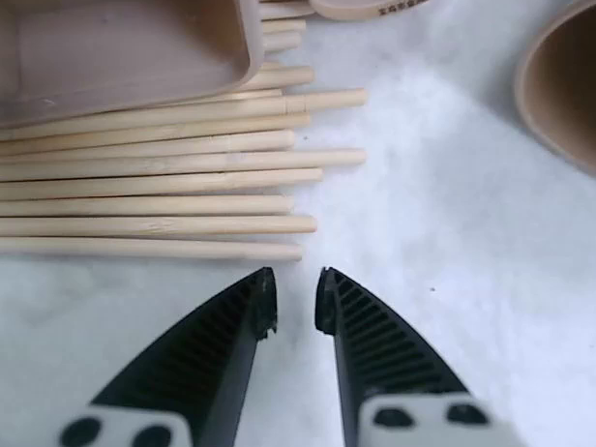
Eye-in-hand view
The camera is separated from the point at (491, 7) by 15.1 centimetres.
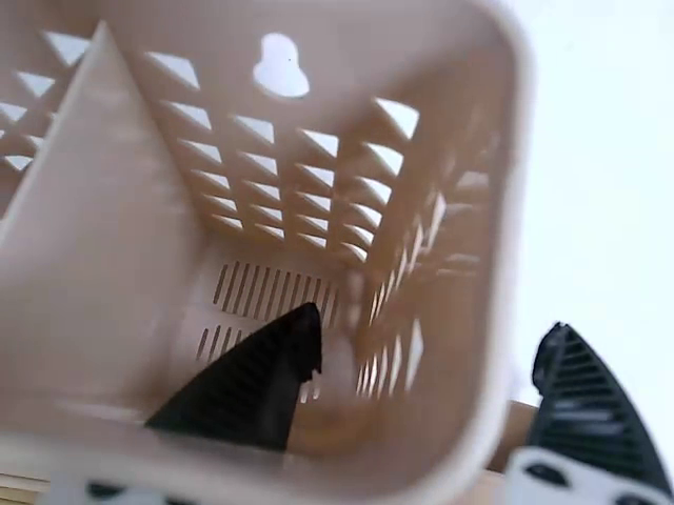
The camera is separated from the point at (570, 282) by 21.2 centimetres.
